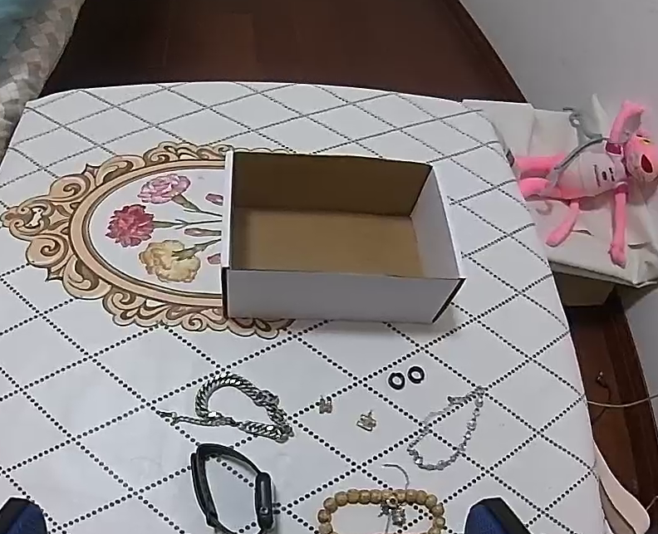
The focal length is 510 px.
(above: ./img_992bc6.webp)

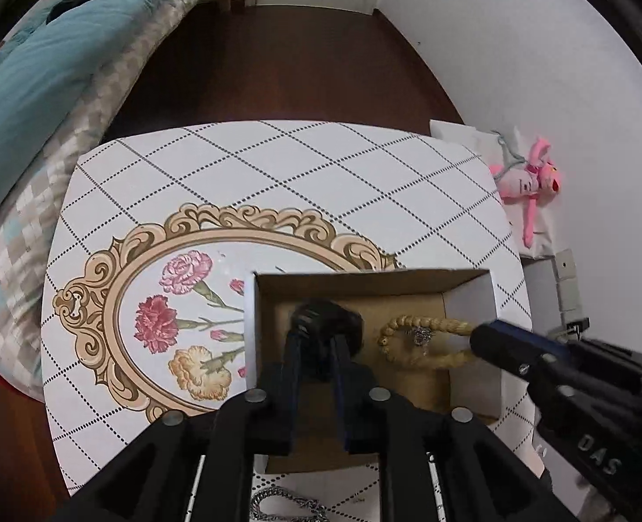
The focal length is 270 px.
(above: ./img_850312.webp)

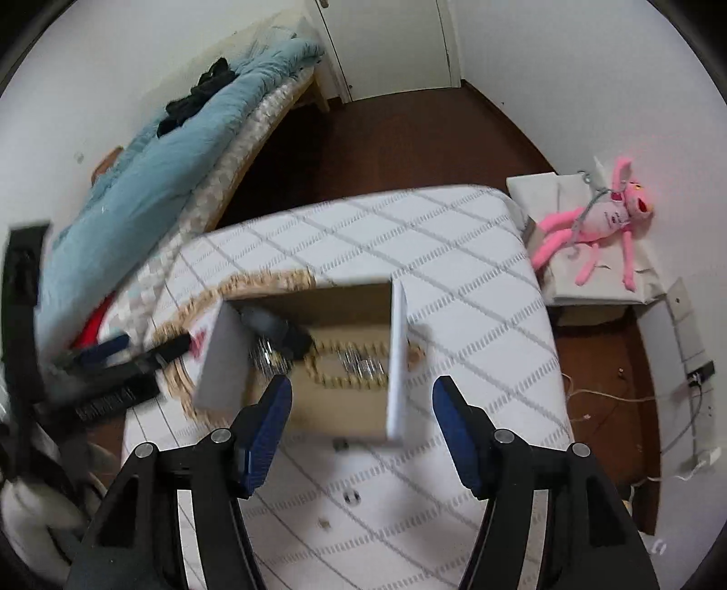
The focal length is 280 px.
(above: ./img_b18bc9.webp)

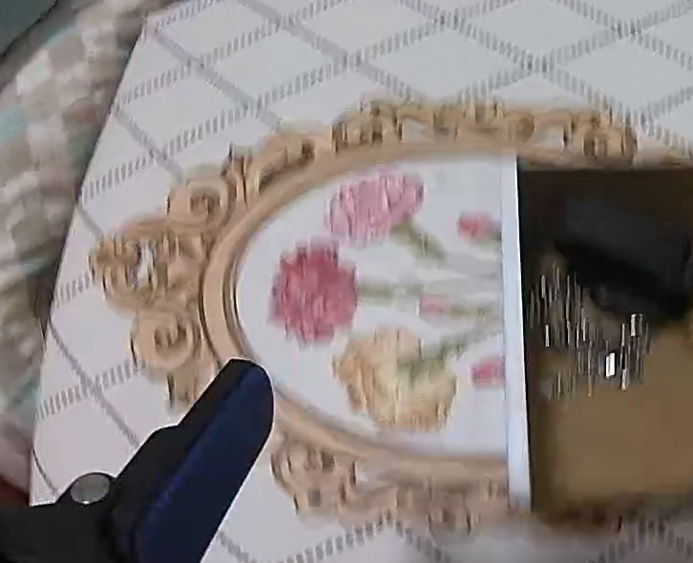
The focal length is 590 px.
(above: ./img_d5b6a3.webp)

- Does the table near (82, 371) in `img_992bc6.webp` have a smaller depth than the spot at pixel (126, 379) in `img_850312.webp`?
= no
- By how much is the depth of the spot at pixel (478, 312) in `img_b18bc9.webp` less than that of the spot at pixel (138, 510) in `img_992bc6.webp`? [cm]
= 4.6
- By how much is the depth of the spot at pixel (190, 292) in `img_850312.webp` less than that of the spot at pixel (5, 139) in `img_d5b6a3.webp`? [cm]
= 13.5
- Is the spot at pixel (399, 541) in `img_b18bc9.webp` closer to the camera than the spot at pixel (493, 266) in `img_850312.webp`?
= yes
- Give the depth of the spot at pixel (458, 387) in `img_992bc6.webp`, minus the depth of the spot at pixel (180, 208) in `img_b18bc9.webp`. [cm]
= -11.1
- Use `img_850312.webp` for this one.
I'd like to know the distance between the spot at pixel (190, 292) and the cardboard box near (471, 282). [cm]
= 23.2
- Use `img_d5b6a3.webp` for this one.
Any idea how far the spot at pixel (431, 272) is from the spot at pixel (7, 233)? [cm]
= 27.1
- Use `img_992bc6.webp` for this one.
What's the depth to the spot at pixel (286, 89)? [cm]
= 57.1
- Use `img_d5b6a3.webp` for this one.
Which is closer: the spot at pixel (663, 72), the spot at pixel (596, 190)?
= spot at pixel (596, 190)
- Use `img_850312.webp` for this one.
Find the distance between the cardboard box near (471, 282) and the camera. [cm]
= 19.7
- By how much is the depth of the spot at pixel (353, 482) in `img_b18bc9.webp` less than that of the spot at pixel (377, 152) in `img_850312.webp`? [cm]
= 7.3
